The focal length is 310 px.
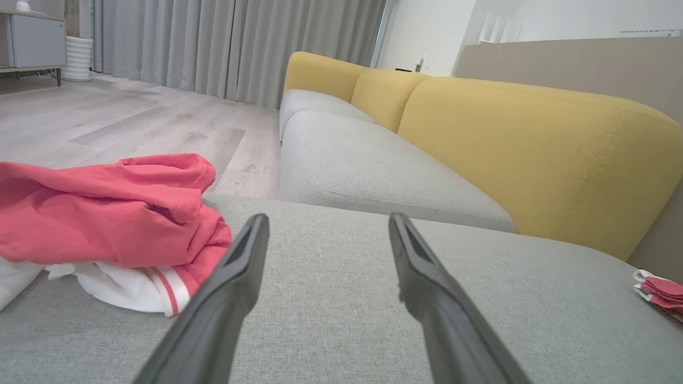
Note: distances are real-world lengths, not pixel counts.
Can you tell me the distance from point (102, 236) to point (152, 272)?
0.050 m

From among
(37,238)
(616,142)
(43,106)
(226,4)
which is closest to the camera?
(37,238)

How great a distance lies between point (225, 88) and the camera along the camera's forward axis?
3.385 m

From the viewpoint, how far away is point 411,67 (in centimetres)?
246.7

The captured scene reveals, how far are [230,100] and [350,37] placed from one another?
1.505 m

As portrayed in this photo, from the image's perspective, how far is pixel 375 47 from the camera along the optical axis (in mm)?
3470

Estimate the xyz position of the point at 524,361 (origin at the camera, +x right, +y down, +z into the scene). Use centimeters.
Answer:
(15.3, 14.2, 25.5)

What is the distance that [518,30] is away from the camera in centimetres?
168.2

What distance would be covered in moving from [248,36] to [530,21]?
2.663m

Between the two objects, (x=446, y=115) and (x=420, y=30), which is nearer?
(x=446, y=115)

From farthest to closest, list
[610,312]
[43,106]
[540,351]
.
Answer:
[43,106]
[610,312]
[540,351]

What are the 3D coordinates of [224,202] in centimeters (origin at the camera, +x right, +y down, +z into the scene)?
(-15.6, 1.5, 40.4)

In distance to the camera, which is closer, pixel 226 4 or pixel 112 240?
pixel 112 240

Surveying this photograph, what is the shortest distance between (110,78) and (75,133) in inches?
75.11

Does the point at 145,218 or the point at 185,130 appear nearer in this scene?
the point at 145,218

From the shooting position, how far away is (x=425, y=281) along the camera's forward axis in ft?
0.259

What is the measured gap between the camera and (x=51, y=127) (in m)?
1.434

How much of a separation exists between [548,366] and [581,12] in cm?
164.2

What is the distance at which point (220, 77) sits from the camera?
3.316 m

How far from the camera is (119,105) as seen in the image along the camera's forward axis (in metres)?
2.089

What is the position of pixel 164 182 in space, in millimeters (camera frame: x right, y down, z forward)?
(-186, -10, 314)

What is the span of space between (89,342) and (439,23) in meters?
2.451

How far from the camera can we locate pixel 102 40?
295.5cm
